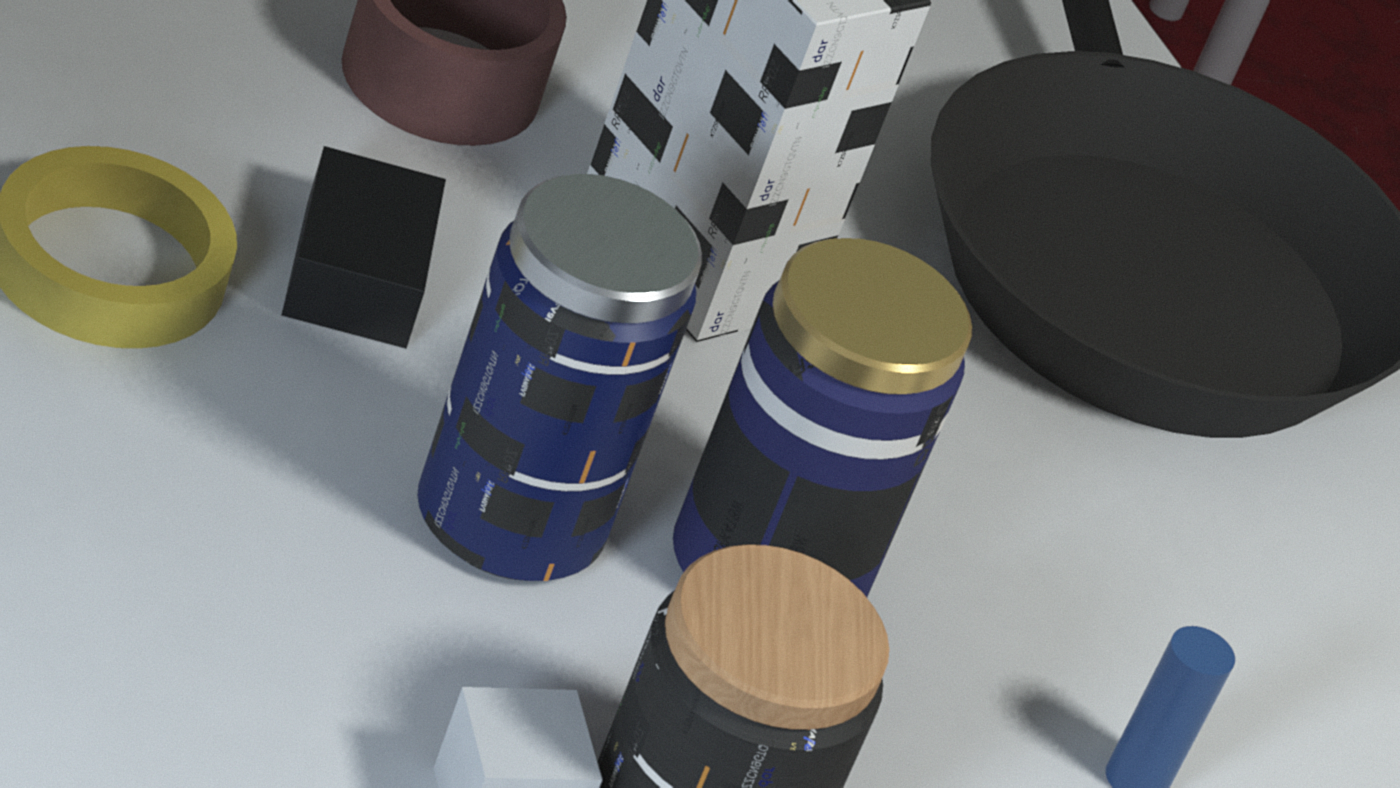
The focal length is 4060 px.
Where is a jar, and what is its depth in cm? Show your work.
Pixel: (750, 678)
Endpoints: (634, 666), (886, 666)
Span in the image = 886 − 634 = 252 px
Actual span ≈ 9.1 cm
Distance from the camera = focal length × actual span ÷ span in the image = 4060 × 9.1 ÷ 252 = 146.6 cm
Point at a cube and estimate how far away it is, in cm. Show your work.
Pixel: (517, 741)
Endpoints: (444, 737), (589, 737)
Span in the image = 589 − 444 = 145 px
Actual span ≈ 5.4 cm
Distance from the camera = focal length × actual span ÷ span in the image = 4060 × 5.4 ÷ 145 = 151.2 cm
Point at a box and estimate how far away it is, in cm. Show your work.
Pixel: (754, 128)
Endpoints: (615, 92), (856, 188)
Span in the image = √((856 − 615)² + (188 − 92)²) = 259 px
Actual span ≈ 11.2 cm
Distance from the camera = focal length × actual span ÷ span in the image = 4060 × 11.2 ÷ 259 = 175.6 cm
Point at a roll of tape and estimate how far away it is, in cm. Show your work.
Pixel: (450, 74)
Endpoints: (343, 73), (550, 73)
Span in the image = 550 − 343 = 207 px
Actual span ≈ 9.2 cm
Distance from the camera = focal length × actual span ÷ span in the image = 4060 × 9.2 ÷ 207 = 180.4 cm
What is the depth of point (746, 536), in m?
1.59
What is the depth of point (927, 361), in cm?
153.3
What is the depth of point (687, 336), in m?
1.74
